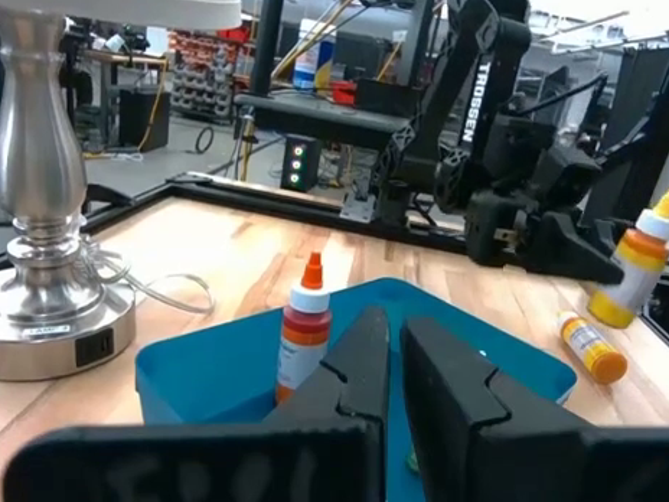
### An arrow in the image starts at the yellow bottle located at x=643, y=250 and ends at the orange-topped bottle located at x=306, y=313. Ignoring vertical movement, which way does it point, left or right?
(1) right (2) left
2

### If someone said the yellow bottle located at x=643, y=250 is to the right of the orange-topped bottle located at x=306, y=313 in this photo, would they be wrong?
(1) yes (2) no
2

### If the teal tray located at x=185, y=364 were pushed directly away from the centre of the photo, which way would it move in the image, left or right?
(1) left (2) right
1

### If you swept your gaze across the photo from one side edge to the other, which edge, right or left, should you start from to reach the teal tray located at x=185, y=364 as early as possible?
(1) left (2) right
1

